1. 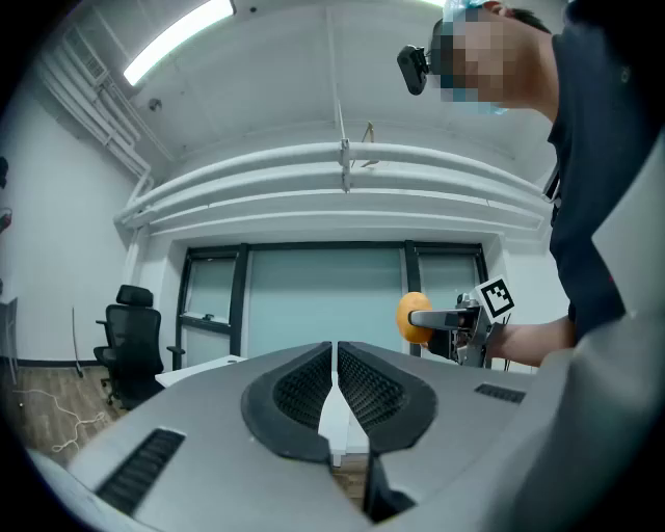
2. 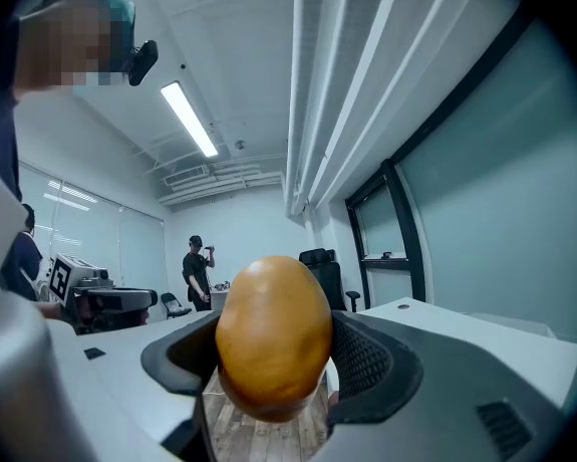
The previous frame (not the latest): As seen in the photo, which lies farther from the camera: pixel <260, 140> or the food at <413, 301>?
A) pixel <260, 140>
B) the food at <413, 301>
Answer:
A)
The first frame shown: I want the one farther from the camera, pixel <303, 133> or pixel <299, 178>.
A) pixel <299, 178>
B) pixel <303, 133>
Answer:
B)
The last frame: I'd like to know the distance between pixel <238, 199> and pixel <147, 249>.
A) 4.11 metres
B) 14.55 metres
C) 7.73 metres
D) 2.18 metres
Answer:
D)
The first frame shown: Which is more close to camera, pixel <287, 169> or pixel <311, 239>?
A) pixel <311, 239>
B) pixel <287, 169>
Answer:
B)
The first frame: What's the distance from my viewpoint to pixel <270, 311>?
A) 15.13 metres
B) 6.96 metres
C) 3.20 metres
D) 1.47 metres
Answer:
D)
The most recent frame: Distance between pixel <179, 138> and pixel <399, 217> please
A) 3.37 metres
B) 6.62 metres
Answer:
A)
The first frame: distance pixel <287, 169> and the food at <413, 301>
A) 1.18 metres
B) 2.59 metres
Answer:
A)
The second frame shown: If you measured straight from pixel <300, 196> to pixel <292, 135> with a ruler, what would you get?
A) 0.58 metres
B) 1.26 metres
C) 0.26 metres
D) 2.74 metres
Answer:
B)
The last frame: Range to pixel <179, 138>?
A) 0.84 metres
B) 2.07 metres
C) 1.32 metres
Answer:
B)
